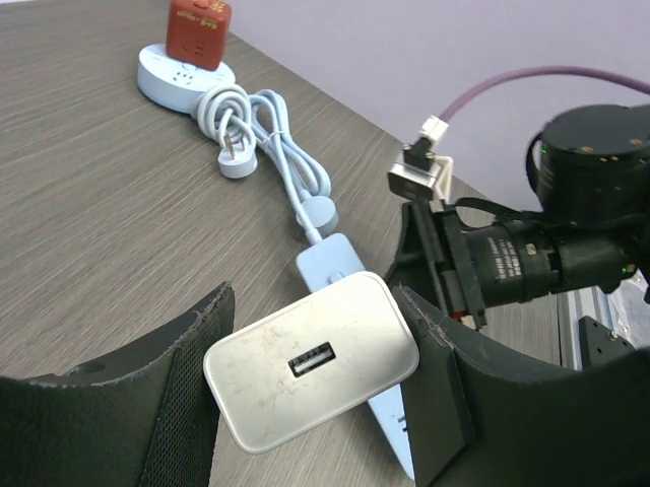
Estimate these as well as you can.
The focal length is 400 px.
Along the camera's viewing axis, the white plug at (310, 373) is 99 millimeters out.
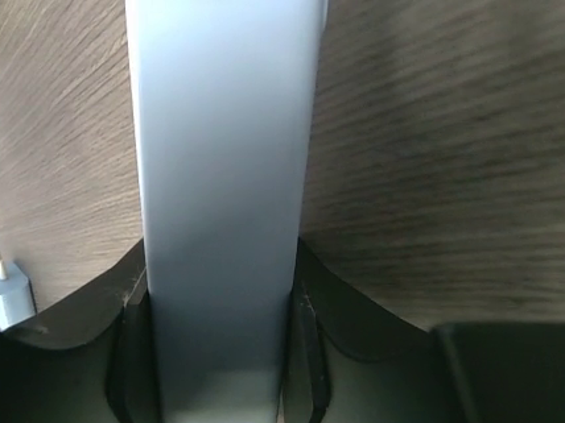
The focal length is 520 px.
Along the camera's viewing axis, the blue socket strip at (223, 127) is 75 millimeters out.
